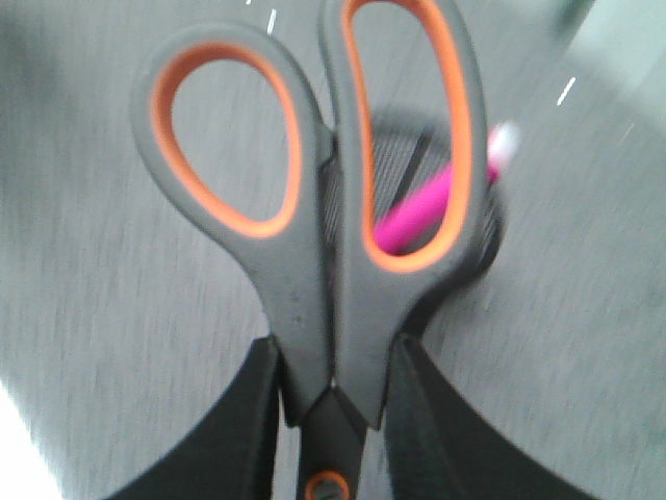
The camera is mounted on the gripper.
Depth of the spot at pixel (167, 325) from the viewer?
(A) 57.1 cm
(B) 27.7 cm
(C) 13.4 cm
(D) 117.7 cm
B
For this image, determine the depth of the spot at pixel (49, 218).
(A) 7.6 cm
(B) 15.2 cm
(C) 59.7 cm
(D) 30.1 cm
D
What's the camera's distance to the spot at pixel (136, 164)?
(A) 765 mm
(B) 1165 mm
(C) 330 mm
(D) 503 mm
C
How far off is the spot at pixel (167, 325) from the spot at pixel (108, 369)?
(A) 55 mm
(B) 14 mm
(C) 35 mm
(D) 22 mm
C
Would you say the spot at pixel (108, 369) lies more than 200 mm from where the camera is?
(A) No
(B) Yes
B
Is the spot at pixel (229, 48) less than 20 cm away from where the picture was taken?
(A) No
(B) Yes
B
